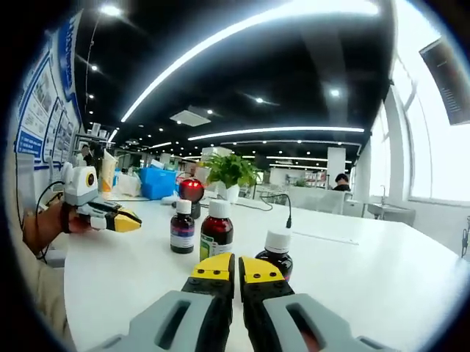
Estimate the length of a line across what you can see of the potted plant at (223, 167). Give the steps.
Real size ≈ 27.1 cm
Edges: (211, 156), (242, 185)
Size in pixels = √((242 − 211)² + (185 − 156)²) = 42 px
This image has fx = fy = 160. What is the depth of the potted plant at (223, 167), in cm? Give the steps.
Distance = focal length × real size / size in pixels = 160 × 27.1 / 42 = 103.2 cm
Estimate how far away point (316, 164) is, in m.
4.813
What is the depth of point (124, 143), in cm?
497.7
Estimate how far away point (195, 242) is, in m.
0.318
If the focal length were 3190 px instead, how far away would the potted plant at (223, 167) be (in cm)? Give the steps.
Distance = focal length × real size / size in pixels = 3190 × 27.1 / 42 = 2058.3 cm
